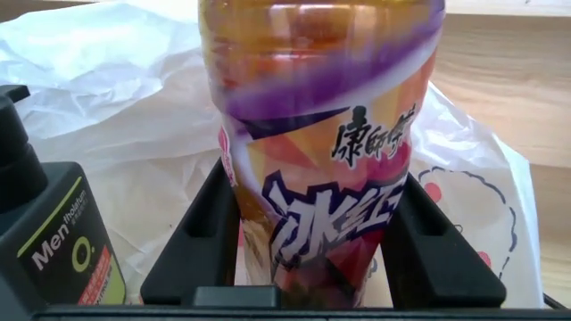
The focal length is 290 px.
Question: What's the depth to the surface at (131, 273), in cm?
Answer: 17.1

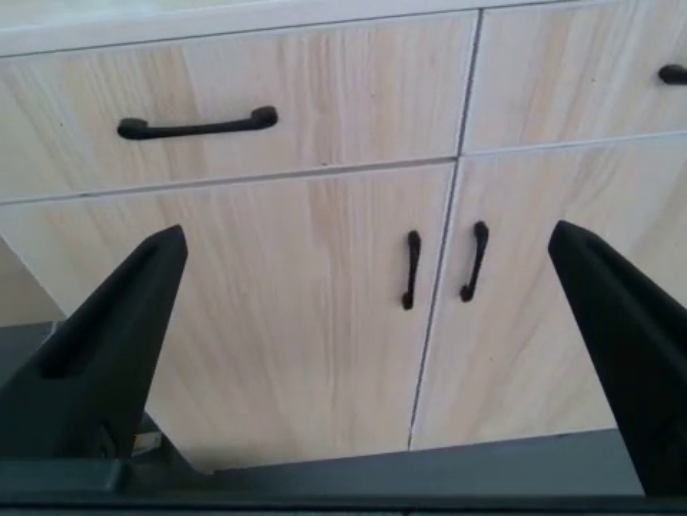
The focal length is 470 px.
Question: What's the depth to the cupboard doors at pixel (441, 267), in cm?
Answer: 54.6

